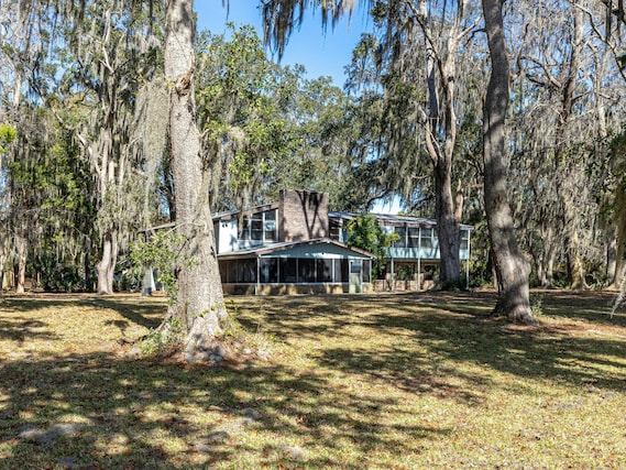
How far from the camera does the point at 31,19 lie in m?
11.8

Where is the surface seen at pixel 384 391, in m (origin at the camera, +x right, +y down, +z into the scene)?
(0.84, 1.83, 6.60)

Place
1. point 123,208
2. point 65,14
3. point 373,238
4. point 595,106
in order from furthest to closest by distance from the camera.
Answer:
point 373,238
point 123,208
point 595,106
point 65,14

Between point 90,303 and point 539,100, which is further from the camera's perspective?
point 539,100

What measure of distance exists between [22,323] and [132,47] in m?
16.0

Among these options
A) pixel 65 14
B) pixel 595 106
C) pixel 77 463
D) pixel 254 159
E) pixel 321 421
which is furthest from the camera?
pixel 595 106

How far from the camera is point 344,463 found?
4323 millimetres

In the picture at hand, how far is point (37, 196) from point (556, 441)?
2934cm

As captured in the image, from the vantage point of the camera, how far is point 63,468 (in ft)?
13.4

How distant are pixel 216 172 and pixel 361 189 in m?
28.4

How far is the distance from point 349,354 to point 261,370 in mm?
1686

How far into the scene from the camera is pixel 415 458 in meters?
4.44

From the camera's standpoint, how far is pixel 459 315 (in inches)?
500

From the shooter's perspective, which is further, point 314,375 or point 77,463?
point 314,375

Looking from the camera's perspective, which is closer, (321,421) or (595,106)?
(321,421)

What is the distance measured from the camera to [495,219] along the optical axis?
11778 mm

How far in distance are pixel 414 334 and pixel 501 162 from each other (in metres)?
4.26

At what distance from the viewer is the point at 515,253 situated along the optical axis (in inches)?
455

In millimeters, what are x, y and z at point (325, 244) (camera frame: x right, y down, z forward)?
(640, 520, 29634)

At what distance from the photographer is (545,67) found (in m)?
20.7

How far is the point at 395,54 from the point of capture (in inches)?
756

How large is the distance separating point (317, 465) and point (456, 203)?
27113 millimetres

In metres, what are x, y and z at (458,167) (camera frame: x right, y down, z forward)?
(7.54, -3.48, 29.11)
